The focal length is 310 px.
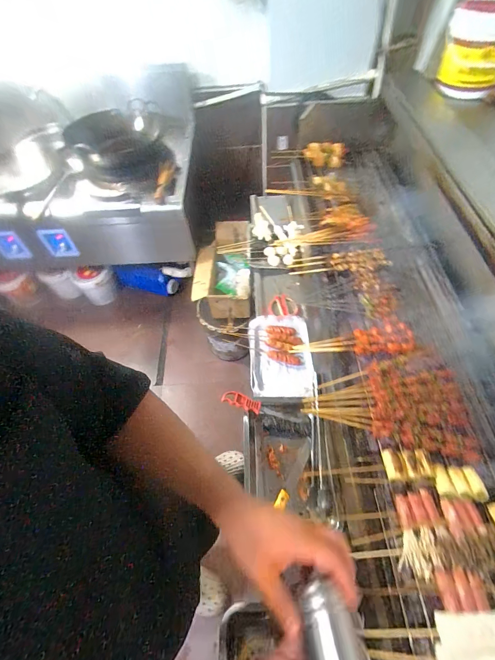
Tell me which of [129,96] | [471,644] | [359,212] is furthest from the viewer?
[129,96]

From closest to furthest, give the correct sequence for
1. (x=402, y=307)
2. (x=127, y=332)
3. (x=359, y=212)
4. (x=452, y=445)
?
(x=452, y=445) < (x=402, y=307) < (x=359, y=212) < (x=127, y=332)

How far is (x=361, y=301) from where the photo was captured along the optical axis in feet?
2.468

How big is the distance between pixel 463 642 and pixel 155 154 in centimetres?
184.2

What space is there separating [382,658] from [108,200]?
1.658 m

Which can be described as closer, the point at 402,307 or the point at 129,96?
the point at 402,307

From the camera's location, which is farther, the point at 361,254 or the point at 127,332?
the point at 127,332

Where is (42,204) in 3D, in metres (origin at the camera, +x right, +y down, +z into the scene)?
(-0.939, -0.574, 1.403)

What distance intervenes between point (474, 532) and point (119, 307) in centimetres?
204.5

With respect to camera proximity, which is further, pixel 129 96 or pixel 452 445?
pixel 129 96

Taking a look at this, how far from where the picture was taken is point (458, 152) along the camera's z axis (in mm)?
1080

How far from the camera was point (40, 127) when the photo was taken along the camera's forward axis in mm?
1699

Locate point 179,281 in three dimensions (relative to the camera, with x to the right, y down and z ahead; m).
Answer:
(-0.439, -0.316, 1.997)

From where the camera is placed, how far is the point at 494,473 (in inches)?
21.88

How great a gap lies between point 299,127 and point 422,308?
38.77 inches

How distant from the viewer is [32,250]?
1.627 m

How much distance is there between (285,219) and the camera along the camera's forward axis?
143.2 centimetres

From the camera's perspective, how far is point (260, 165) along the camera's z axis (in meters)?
2.062

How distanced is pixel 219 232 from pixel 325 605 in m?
1.533

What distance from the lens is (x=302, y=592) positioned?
32.3cm

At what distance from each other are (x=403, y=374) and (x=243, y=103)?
69.05 inches

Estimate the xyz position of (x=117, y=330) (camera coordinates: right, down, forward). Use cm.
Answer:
(-90.1, 0.3, 213.2)

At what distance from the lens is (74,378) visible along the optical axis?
41.5 cm
